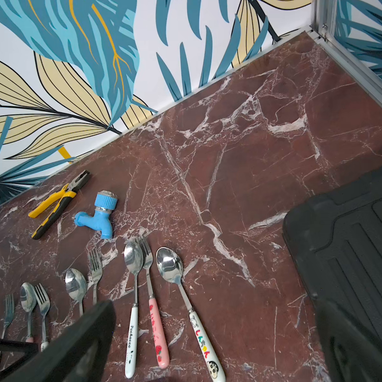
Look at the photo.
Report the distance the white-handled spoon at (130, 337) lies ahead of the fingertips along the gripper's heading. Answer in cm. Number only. 12.4
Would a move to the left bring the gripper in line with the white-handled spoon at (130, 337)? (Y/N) Y
